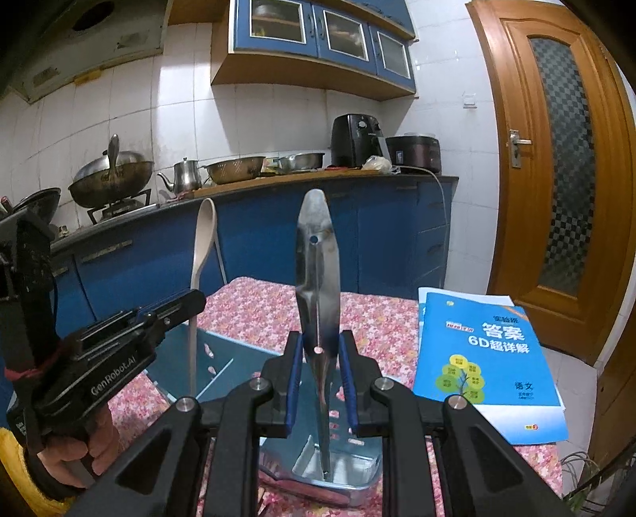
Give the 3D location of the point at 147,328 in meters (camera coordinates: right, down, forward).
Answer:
(-0.099, 0.030, 0.114)

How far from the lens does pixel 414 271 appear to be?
1.132 meters

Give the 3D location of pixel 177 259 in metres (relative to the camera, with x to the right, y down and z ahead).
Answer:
(-0.339, -0.043, 0.519)

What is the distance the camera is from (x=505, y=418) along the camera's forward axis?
0.515 ft

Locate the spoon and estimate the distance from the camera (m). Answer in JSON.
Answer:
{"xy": [203, 243], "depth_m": 0.176}

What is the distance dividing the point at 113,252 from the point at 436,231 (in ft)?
4.360

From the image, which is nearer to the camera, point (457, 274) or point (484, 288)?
point (484, 288)

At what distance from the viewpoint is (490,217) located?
105.3 centimetres

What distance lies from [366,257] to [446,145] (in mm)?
896

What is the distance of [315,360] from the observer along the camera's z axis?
113 millimetres

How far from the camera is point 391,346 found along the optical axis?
0.997ft

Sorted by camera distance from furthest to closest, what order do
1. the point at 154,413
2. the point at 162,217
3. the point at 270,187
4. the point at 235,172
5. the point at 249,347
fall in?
the point at 235,172 > the point at 270,187 > the point at 162,217 > the point at 154,413 > the point at 249,347

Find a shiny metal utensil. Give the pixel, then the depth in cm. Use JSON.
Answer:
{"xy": [318, 259], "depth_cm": 11.2}

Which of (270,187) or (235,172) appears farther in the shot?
(235,172)

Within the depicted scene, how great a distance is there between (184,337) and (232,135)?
1041 millimetres

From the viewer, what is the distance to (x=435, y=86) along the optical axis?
0.978 m

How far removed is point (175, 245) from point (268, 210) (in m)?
0.257

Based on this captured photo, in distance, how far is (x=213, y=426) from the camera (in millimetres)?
60

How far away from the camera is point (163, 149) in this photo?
30.12 inches
